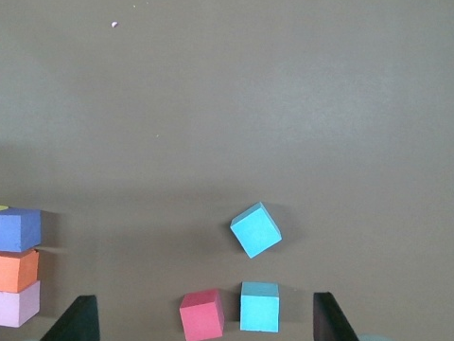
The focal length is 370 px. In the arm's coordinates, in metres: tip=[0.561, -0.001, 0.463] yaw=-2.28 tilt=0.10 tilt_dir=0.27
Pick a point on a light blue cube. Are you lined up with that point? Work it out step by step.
Light blue cube: pixel (254, 229)
Spot straight below the gripper: (246, 184)
Error right in the picture ≈ 0.016 m
Error up in the picture ≈ -0.066 m
Picture right, in the arm's axes = (cos(yaw), sin(yaw)) = (cos(-2.28), sin(-2.28)) = (-0.651, -0.759)
Picture up, in the arm's axes = (-sin(yaw), cos(yaw)) = (0.759, -0.651)
Move = error right × picture right + error up × picture up = 0.016 × (-0.651, -0.759) + (-0.066) × (0.759, -0.651) = (-0.061, 0.031) m
Target = tip + move = (0.561, -0.001) + (-0.061, 0.031) = (0.500, 0.030) m
Length of the move = √((-0.061)² + 0.031²) = 0.068 m
Lined up (within 0.02 m)? 0.068 ≥ 0.02, so no
